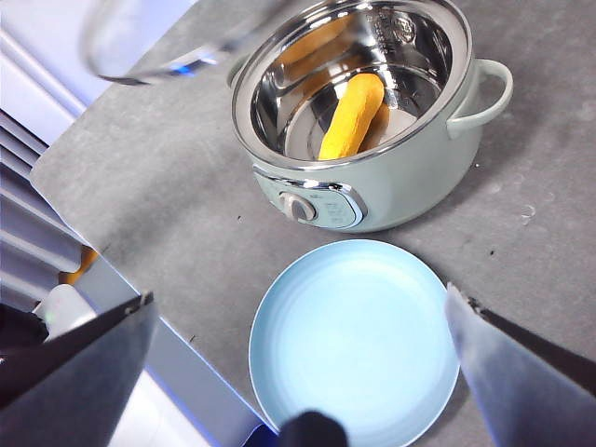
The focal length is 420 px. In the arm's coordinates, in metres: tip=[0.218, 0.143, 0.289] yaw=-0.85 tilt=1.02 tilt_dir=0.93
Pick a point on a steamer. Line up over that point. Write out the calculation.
Steamer: at (372, 178)
Going straight down, the gripper lands at: (404, 435)
Gap right in the picture ≈ 0.009 m (measured parallel to the ground, though from here the point appears left of the landing spot)
Gap up in the picture ≈ 0.182 m
Picture right, in the arm's axes = (cos(yaw), sin(yaw)) = (cos(-0.85), sin(-0.85)) = (0.660, -0.751)
Picture up, in the arm's axes = (-sin(yaw), cos(yaw)) = (0.751, 0.660)
Move = gap right * picture right + gap up * picture up = 0.009 * (0.660, -0.751) + 0.182 * (0.751, 0.660) = (0.143, 0.113) m
New position = tip + move = (0.218, 0.143) + (0.143, 0.113) = (0.361, 0.256) m
Distance to move = sqrt(0.143^2 + 0.113^2) = 0.182 m
Lined up to begin with (within 0.02 m)? 0.182 >= 0.02, so no
